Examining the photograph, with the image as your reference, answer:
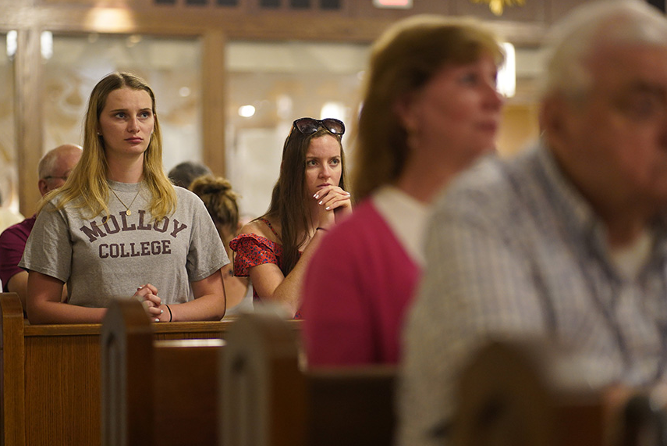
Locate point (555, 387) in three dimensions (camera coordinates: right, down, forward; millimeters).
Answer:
(214, 159, 1877)

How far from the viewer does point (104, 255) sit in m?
6.46

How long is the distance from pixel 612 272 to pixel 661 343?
5.4 inches

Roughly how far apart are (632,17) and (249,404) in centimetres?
76

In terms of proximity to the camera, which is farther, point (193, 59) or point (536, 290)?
point (193, 59)

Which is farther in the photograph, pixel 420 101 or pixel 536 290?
pixel 420 101

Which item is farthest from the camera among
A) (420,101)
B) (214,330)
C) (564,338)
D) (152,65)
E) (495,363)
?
(152,65)

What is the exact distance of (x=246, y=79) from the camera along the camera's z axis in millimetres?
16157

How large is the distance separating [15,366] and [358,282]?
3.01 metres

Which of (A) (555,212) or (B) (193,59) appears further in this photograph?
(B) (193,59)

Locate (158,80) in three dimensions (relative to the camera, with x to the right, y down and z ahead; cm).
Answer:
(-141, -115, 1568)

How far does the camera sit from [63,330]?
602cm

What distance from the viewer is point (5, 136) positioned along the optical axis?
15.1 m

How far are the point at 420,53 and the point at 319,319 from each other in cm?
51

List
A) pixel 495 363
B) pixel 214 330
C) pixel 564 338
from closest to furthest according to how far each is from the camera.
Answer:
pixel 495 363, pixel 564 338, pixel 214 330

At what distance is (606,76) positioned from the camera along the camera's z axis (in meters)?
2.67

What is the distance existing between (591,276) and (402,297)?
1.76ft

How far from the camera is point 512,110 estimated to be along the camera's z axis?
17392 mm

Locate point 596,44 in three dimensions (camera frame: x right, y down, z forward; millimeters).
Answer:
(363, -246, 2689)

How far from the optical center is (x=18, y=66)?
15089 mm

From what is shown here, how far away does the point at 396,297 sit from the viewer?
3.14m

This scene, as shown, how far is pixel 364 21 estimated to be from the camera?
16.3 metres

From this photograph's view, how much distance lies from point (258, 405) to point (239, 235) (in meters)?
4.17
